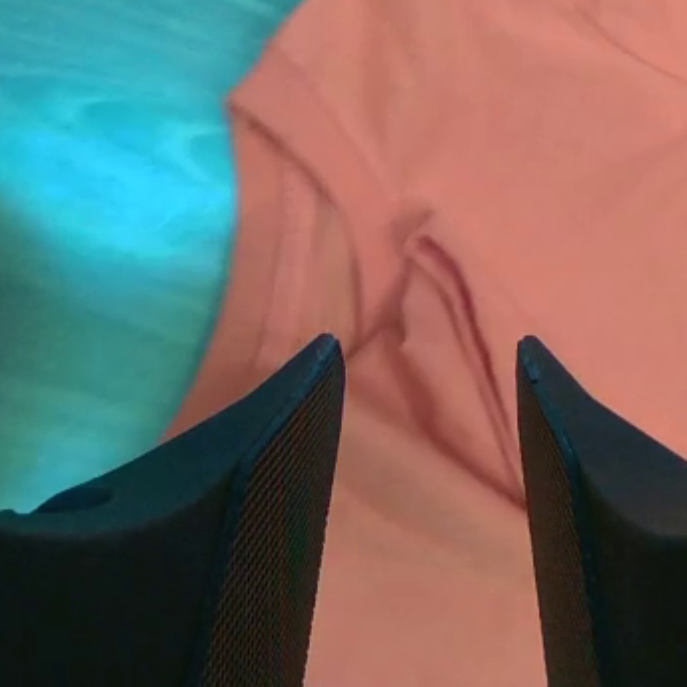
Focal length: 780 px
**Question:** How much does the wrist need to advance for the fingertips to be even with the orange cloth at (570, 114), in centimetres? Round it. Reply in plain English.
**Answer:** The approach depth from the fingertips to the orange cloth at (570, 114) is about 16cm.

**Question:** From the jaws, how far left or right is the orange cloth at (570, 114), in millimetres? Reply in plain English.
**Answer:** Compared with the fingertips, the orange cloth at (570, 114) sits off to the side by 50mm right.

